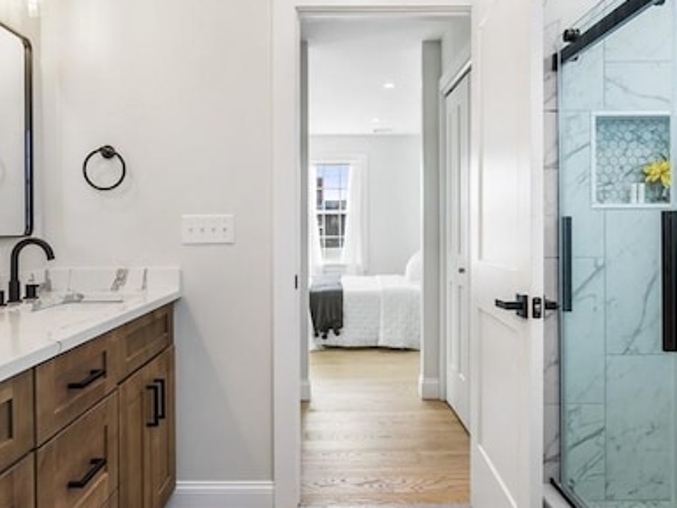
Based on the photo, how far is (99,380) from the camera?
5.04 feet

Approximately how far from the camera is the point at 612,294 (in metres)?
1.94

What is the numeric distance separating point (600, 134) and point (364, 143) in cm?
624

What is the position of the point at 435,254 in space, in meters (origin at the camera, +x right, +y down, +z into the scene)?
(0.66, 0.00, 3.85)

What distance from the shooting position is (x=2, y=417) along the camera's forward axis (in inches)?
42.5

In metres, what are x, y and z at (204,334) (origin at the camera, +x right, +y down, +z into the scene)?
(-0.55, 0.33, 2.33)

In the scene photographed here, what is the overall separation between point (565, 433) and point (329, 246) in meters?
6.16

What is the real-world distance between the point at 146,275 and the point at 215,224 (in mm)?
348

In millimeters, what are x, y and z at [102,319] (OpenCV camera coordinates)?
(-646, 177, 1538)

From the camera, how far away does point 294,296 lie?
2318 millimetres

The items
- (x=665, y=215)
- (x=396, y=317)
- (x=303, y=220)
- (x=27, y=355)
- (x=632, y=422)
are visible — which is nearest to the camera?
(x=27, y=355)

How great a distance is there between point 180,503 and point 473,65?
83.5 inches

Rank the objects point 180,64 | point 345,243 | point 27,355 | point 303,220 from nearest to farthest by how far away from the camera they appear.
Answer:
point 27,355 < point 180,64 < point 303,220 < point 345,243

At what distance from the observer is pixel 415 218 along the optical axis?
816cm

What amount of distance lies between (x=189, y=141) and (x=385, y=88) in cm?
336

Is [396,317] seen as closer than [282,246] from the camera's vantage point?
No

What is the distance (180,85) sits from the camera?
2.27 meters

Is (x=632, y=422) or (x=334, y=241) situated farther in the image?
(x=334, y=241)

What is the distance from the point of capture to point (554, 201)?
2.26m

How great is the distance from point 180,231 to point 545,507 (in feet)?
5.83

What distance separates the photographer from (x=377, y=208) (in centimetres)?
815

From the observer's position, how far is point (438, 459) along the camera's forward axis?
283 cm
